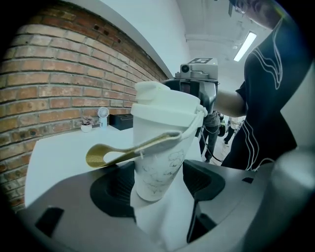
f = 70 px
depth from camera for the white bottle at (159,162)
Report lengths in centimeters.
6 cm
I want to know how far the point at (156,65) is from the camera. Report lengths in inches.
30 in
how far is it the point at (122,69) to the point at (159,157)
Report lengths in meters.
0.64 m
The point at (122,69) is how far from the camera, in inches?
17 in
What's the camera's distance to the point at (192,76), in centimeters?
13 cm
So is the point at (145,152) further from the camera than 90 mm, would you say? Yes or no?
no
